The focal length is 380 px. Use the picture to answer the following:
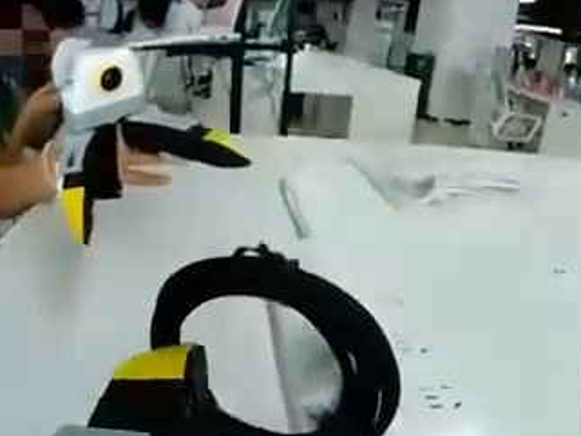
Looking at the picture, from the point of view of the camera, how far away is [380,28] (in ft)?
16.037

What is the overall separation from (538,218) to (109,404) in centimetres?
52.6

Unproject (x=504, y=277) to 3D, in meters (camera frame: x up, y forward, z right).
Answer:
(-0.062, 0.322, 0.200)

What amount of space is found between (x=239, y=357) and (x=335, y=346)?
14.1 centimetres

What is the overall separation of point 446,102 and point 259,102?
2991 mm

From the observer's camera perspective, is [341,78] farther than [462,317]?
Yes

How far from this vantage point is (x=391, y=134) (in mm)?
2124

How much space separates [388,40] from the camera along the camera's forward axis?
16.097 feet

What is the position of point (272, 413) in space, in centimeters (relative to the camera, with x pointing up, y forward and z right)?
(-11.4, 20.5, -1.7)

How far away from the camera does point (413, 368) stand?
9.08 inches

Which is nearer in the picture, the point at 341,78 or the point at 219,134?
the point at 219,134

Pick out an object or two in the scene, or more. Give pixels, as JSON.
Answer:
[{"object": "coiled black cable", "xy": [292, 359]}]

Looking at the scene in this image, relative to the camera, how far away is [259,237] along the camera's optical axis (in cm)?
38.9

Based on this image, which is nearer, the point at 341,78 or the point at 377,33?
the point at 341,78

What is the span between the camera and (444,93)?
158.64 inches

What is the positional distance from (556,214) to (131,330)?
1.776ft

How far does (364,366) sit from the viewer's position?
121mm

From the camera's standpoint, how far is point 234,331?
10.52 inches
